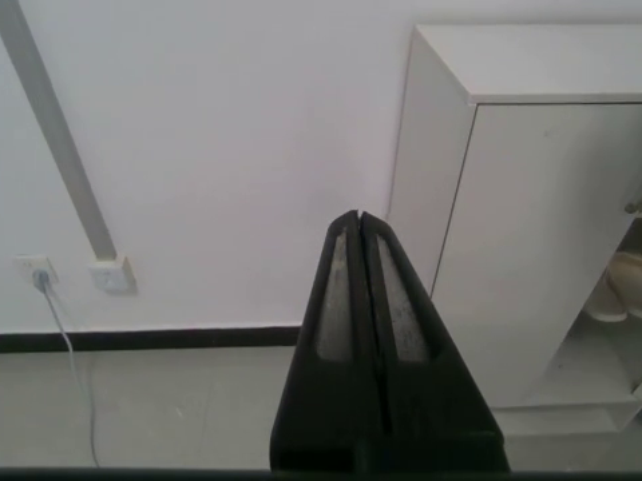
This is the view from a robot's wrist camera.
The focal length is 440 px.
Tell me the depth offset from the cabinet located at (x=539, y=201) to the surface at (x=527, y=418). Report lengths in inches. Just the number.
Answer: 19.7
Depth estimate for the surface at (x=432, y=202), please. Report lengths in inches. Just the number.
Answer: 25.6
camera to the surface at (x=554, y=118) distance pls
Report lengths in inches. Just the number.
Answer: 19.7
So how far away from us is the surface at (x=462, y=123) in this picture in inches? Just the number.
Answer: 20.5
